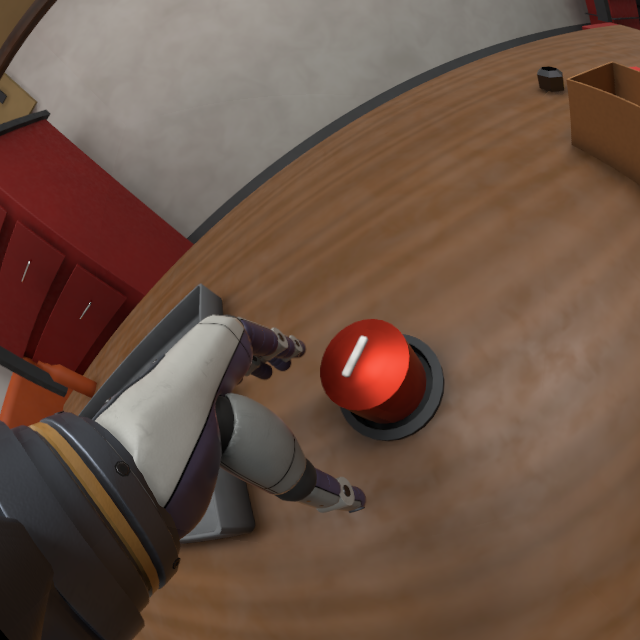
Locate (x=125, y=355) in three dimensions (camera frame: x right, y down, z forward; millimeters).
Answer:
(-511, 93, 631)

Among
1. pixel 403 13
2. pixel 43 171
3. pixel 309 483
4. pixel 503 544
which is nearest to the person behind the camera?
pixel 309 483

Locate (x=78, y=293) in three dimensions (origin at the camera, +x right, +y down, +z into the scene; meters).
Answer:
(-1.690, -0.185, 1.507)

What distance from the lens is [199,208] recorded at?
2.967 metres

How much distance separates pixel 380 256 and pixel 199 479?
0.298 meters

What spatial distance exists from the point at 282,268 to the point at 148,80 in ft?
10.103

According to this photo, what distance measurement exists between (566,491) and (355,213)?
39.6 centimetres

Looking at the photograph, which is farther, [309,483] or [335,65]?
[335,65]

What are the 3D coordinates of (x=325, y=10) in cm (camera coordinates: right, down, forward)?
(5.5, -310.5, 167.0)

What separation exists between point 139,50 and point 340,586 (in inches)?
139.33

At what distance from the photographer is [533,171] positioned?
0.252m

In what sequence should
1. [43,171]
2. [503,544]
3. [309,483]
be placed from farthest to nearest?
[43,171]
[503,544]
[309,483]

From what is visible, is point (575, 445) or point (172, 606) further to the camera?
point (172, 606)

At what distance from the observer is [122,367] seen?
498 mm

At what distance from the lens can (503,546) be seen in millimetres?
128

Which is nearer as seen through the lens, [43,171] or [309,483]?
[309,483]

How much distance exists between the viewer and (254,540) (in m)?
0.227

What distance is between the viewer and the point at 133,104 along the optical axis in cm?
185.7

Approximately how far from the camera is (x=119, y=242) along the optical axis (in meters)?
1.767

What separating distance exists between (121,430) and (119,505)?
2.3 cm

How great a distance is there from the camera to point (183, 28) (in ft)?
4.813

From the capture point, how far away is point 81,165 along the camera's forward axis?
5.347 ft

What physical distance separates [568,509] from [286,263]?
42.8 centimetres
